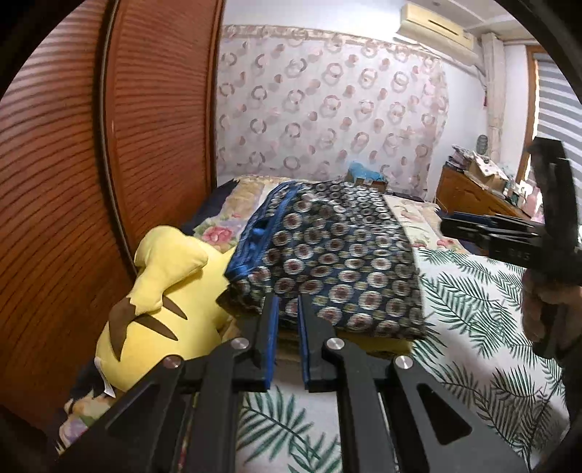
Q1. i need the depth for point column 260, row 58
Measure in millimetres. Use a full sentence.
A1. In this image, the depth of point column 260, row 58 is roughly 1480 mm.

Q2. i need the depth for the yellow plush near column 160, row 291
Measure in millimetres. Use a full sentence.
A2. In this image, the depth of the yellow plush near column 160, row 291 is roughly 325 mm.

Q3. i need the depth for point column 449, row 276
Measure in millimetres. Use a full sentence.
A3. In this image, the depth of point column 449, row 276 is roughly 308 mm.

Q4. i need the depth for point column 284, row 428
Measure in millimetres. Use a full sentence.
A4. In this image, the depth of point column 284, row 428 is roughly 133 mm.

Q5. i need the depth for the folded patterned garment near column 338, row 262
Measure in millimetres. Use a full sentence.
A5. In this image, the depth of the folded patterned garment near column 338, row 262 is roughly 186 mm.

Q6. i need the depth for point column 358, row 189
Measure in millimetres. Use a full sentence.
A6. In this image, the depth of point column 358, row 189 is roughly 368 mm.

